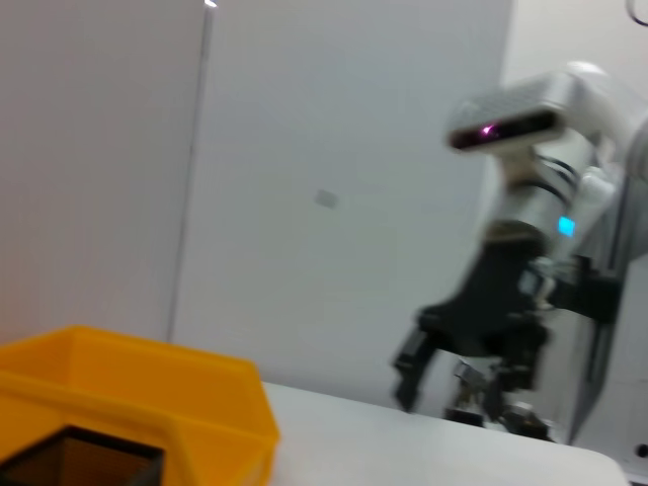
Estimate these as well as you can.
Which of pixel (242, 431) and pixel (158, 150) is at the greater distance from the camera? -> Of pixel (242, 431) and pixel (158, 150), the one sitting further away is pixel (158, 150).
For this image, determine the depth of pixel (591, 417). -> The range from the camera to pixel (591, 417) is 1.963 meters.
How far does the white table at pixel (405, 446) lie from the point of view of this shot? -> The white table at pixel (405, 446) appears at a camera distance of 0.691 meters.
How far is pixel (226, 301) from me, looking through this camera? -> Along the camera's viewing axis, pixel (226, 301) is 0.882 meters out.
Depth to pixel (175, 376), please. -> By my estimate, pixel (175, 376) is 0.543 meters from the camera.
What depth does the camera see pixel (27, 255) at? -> The distance between the lens and pixel (27, 255) is 0.549 meters.
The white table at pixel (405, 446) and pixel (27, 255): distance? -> The vector from the white table at pixel (405, 446) to pixel (27, 255) has a length of 0.437 meters.
